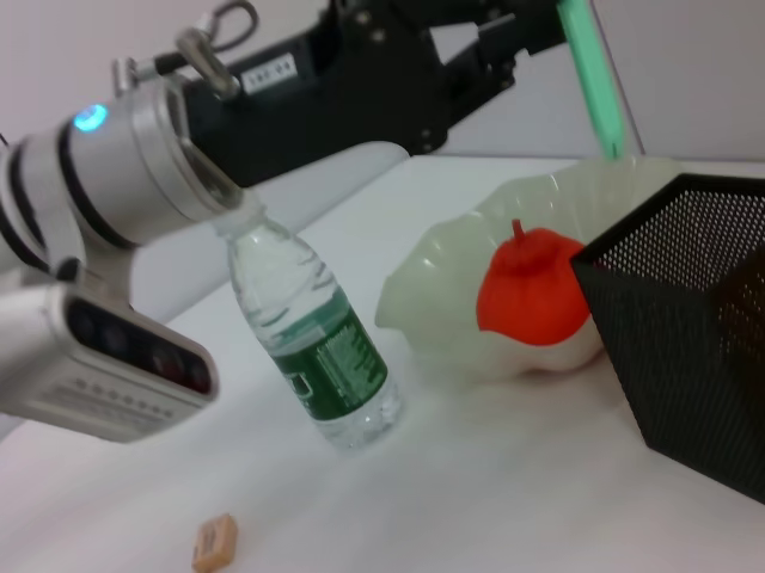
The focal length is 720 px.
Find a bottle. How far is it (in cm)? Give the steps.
Position in the image: (299, 313)
Opposite edges: (264, 347), (345, 293)
Span in the image = √((345 - 264)² + (347 - 293)²) = 97 px
Real span ≈ 5.8 cm
Distance from the camera = focal length · real span / span in the image = 720 · 5.8 / 97 = 43.1 cm
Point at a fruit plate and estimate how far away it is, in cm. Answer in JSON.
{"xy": [428, 295], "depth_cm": 52.1}
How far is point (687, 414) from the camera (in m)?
0.30
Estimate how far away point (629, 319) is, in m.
0.29
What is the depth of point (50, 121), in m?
0.76
